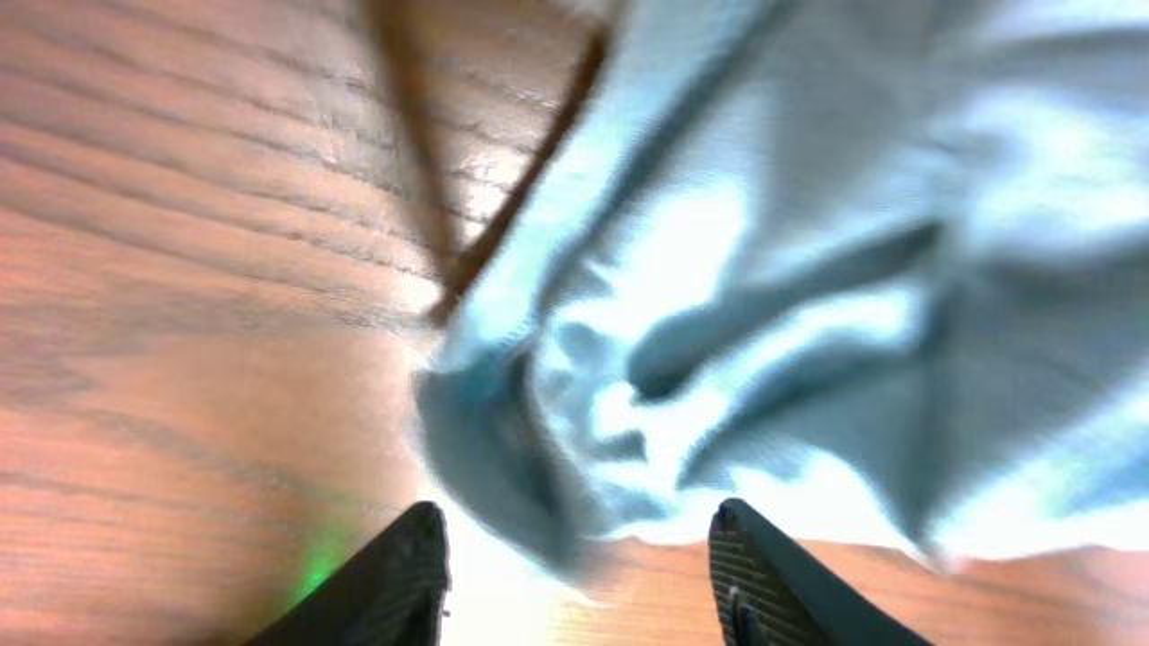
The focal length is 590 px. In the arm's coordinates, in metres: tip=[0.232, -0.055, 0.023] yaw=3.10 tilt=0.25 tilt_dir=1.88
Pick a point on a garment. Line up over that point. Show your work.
Garment: at (803, 313)
Spot straight below the gripper: (561, 392)
Error right in the image: about 0.047 m
Error up in the image: about 0.017 m
Image right, in the arm's axes = (cos(yaw), sin(yaw)) = (cos(3.10), sin(3.10)) = (-0.999, 0.042)
Image up, in the arm's axes = (-sin(yaw), cos(yaw)) = (-0.042, -0.999)
Move = error right * image right + error up * image up = 0.047 * (-0.999, 0.042) + 0.017 * (-0.042, -0.999) = (-0.048, -0.015) m
New position = tip + move = (0.232, -0.055) + (-0.048, -0.015) = (0.184, -0.070) m
Length of the move = sqrt((-0.048)^2 + (-0.015)^2) = 0.050 m
Lined up before the move (within 0.02 m)? 0.050 >= 0.02, so no
